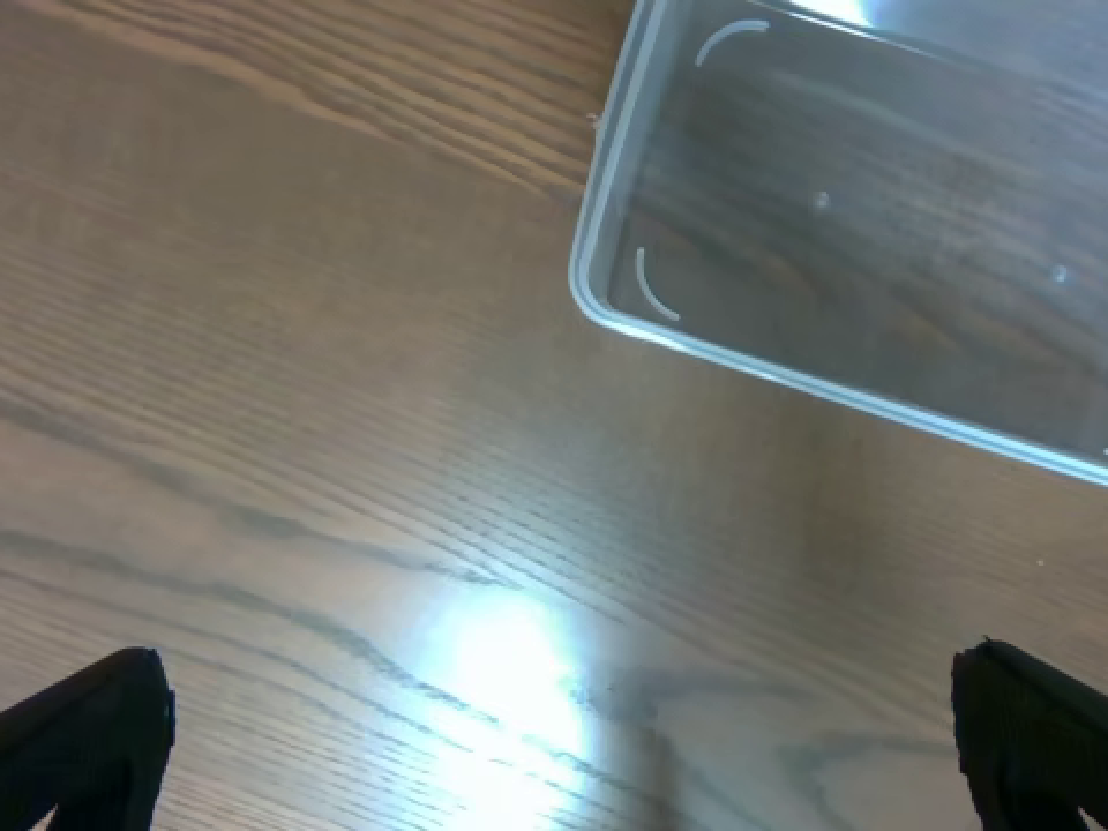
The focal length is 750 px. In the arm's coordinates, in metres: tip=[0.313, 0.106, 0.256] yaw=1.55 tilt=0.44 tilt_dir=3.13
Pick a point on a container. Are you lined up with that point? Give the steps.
Container: at (952, 208)
Going straight down, the gripper lands at: (589, 475)
Offset right in the picture: about 0.172 m
Offset up in the picture: about 0.131 m
Picture right, in the arm's axes = (cos(yaw), sin(yaw)) = (cos(1.55), sin(1.55)) = (0.021, 1.000)
Picture up, in the arm's axes = (-sin(yaw), cos(yaw)) = (-1.000, 0.021)
Move = offset right * picture right + offset up * picture up = 0.172 * (0.021, 1.000) + 0.131 * (-1.000, 0.021) = (-0.127, 0.175) m
Goal = tip + move = (0.313, 0.106) + (-0.127, 0.175) = (0.186, 0.281) m
Distance to move = sqrt((-0.127)^2 + 0.175^2) = 0.216 m
Lined up (within 0.02 m)? 0.216 >= 0.02, so no
